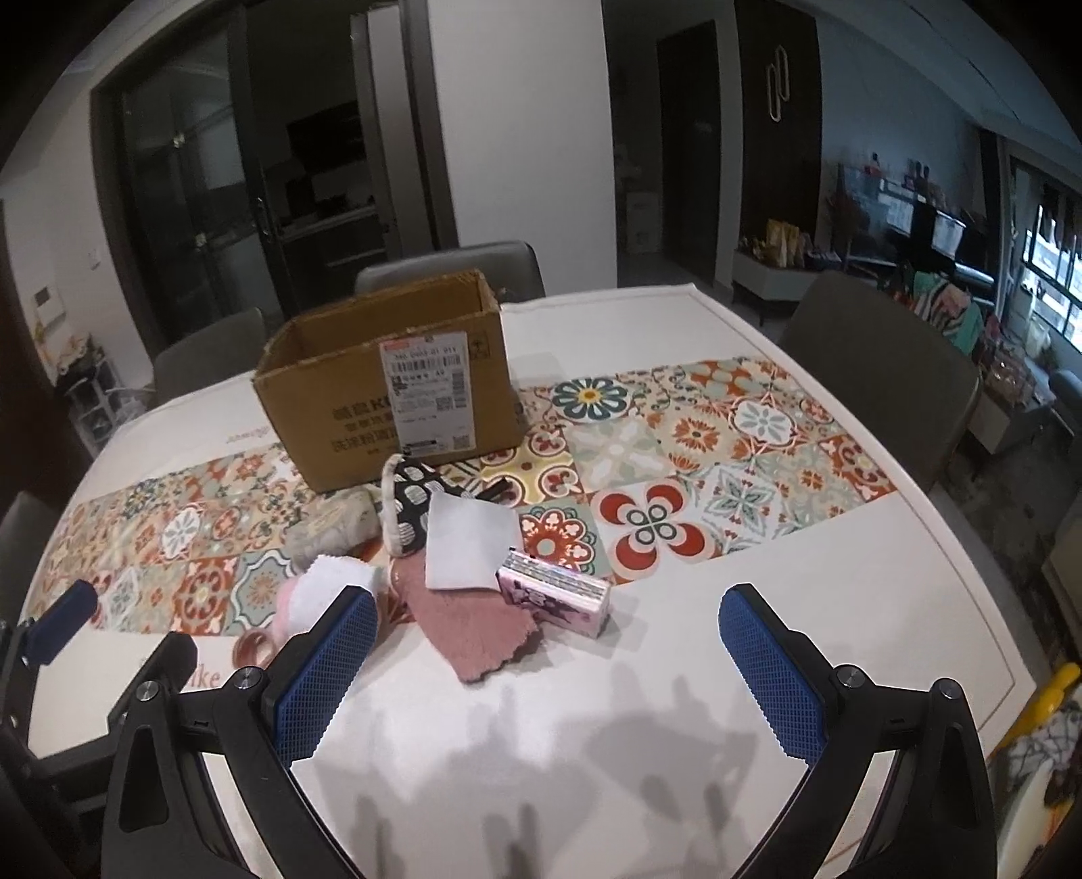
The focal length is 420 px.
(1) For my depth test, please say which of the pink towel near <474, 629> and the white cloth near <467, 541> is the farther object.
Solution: the white cloth
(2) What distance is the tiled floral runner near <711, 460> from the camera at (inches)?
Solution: 15.5 inches
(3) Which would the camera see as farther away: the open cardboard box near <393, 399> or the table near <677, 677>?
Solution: the open cardboard box
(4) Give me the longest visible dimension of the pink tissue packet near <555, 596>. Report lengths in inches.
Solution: 3.0 inches
